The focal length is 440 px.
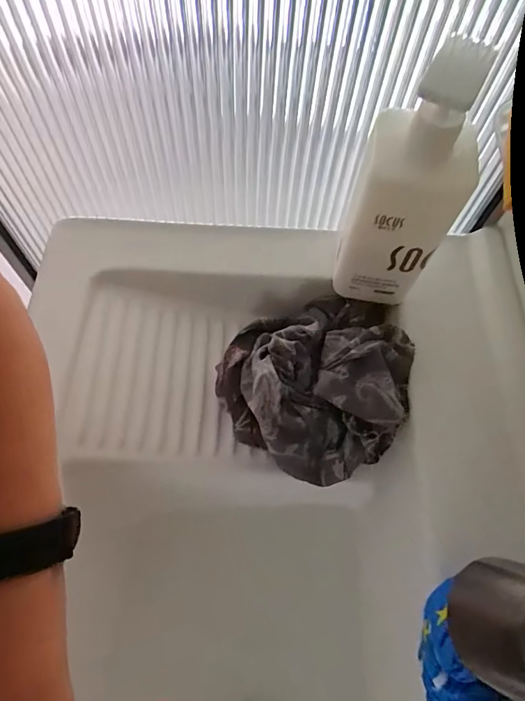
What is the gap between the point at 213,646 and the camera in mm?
447

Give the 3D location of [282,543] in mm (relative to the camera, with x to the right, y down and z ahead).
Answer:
(23, 219, 497)

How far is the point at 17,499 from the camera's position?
0.209m

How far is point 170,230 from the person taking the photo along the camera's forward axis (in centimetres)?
49.8

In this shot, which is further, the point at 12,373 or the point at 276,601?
the point at 276,601

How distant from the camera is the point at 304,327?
449mm

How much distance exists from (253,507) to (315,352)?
0.196 meters

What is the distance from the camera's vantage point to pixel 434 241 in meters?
0.366

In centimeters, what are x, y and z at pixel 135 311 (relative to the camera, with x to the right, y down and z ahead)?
(-13.7, -4.3, 47.2)

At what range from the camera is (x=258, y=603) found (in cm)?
47.2

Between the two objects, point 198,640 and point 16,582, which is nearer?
point 16,582

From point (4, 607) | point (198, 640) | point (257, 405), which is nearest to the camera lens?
point (4, 607)

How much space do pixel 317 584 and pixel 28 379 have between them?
40.4 cm

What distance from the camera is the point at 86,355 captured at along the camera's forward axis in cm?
44.3

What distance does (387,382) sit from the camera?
1.329 feet

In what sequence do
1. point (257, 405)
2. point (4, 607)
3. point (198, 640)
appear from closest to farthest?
point (4, 607), point (257, 405), point (198, 640)

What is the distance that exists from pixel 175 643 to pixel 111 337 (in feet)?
1.040

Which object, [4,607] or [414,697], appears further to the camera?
[414,697]

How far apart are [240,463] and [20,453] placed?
260mm

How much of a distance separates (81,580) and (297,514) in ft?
0.773

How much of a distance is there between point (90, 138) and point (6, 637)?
0.523 m

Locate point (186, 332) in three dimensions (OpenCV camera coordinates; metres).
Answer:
(-0.084, -0.020, 0.485)

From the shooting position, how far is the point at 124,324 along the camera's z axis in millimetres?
464
